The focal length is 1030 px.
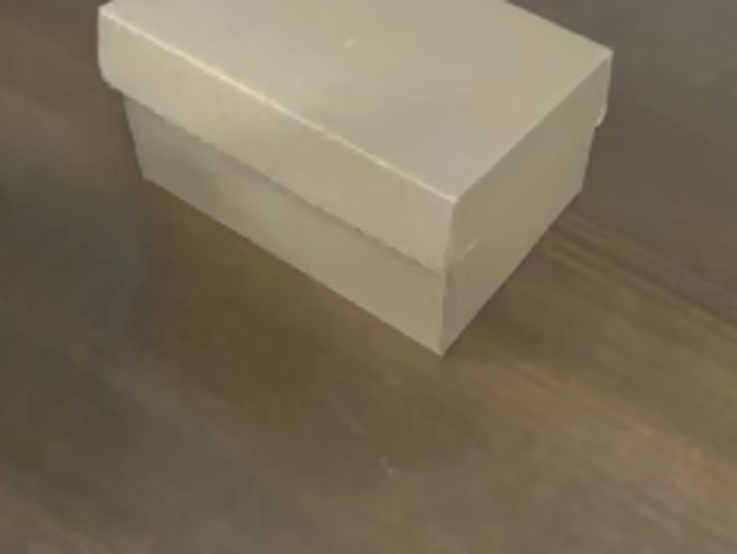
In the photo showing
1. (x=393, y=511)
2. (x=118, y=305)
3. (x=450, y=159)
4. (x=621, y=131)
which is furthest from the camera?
(x=621, y=131)

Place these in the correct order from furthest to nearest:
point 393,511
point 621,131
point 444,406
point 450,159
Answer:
point 621,131, point 444,406, point 393,511, point 450,159

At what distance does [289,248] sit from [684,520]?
8.73 inches

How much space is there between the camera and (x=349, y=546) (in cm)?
43.4

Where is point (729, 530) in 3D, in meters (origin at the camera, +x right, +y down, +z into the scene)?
(0.154, 0.108, 0.435)

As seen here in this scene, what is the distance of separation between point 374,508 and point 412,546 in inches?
0.91

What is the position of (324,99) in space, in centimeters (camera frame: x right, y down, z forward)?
(-1.8, -7.5, 43.4)

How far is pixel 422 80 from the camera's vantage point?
0.446 metres

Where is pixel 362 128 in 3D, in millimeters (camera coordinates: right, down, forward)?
(-2, -62, 422)

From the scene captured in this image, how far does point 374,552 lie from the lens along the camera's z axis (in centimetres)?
43.2

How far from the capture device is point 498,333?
0.496m

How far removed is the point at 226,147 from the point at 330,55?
0.062 metres

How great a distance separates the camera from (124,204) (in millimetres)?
549

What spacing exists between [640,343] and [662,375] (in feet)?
0.065

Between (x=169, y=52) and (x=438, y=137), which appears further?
(x=169, y=52)

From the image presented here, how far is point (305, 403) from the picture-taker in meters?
0.474

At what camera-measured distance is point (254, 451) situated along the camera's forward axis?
46.0 centimetres

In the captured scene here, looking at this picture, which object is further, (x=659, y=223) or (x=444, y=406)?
(x=659, y=223)

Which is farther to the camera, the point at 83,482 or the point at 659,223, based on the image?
the point at 659,223

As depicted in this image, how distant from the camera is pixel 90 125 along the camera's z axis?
0.584m

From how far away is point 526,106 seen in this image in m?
0.438

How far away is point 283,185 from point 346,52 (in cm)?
6.6

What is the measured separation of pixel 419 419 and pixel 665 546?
0.119 m
